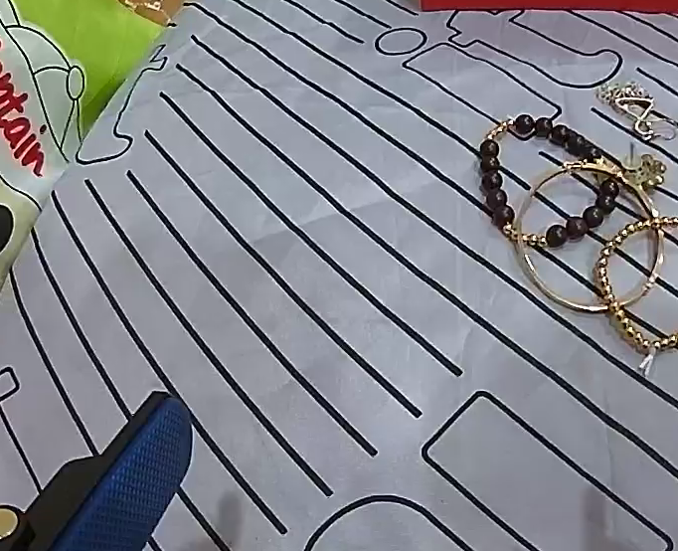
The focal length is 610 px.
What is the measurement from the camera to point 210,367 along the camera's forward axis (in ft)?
0.69

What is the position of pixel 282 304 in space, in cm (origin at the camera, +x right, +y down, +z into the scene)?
(-2.0, 1.1, 22.1)

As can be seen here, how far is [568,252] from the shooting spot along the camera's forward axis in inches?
8.26

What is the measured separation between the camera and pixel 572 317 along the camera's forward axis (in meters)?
0.20

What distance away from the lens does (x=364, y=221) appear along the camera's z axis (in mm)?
235

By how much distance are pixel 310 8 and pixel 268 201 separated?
0.472ft

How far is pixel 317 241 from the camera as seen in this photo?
0.23m

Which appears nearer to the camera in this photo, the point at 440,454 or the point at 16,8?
the point at 440,454

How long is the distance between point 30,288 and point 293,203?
125 mm

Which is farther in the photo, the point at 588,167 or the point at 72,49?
the point at 72,49

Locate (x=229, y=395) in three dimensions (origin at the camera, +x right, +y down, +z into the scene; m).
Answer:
(-0.038, 0.041, 0.205)

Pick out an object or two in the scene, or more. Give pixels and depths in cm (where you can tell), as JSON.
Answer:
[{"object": "gold bangle", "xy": [550, 253]}, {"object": "grey striped bedsheet", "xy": [336, 322], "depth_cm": 21.3}, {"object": "dark bead bracelet", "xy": [492, 175]}]

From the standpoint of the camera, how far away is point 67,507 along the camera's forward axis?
8.2 centimetres

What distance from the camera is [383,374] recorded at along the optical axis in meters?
0.20

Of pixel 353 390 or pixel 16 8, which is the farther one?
pixel 16 8

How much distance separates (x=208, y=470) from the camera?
0.19 m

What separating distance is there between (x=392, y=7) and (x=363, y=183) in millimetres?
132

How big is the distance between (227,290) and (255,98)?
0.11 m
